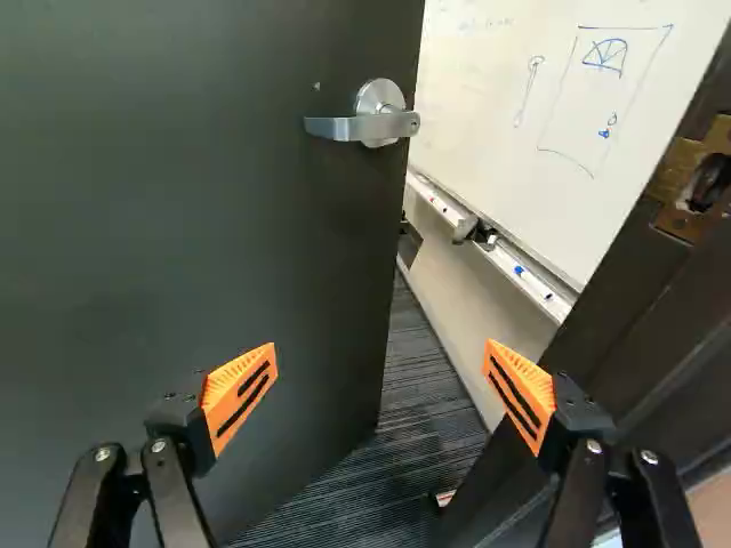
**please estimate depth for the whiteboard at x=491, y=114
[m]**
approx. 0.714 meters

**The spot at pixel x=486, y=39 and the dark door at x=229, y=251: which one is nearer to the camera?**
the dark door at x=229, y=251

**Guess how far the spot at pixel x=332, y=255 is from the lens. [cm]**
approx. 43.7 centimeters

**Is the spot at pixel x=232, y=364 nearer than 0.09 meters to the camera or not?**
no

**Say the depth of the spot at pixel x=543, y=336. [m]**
approx. 0.734 meters

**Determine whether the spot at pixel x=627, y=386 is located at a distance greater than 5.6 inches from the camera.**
yes

